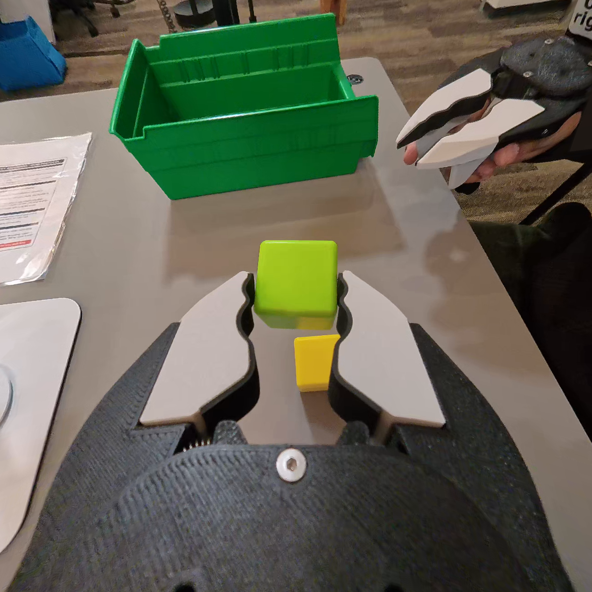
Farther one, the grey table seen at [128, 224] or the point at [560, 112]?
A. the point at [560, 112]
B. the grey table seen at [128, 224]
B
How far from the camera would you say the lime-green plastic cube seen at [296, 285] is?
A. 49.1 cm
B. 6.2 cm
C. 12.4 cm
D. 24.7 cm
C
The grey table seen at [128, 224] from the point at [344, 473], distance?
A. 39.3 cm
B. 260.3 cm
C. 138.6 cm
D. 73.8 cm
A
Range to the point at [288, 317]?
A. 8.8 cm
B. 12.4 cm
B
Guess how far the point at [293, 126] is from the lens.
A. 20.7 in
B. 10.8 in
B
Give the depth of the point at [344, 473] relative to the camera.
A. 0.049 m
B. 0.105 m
A
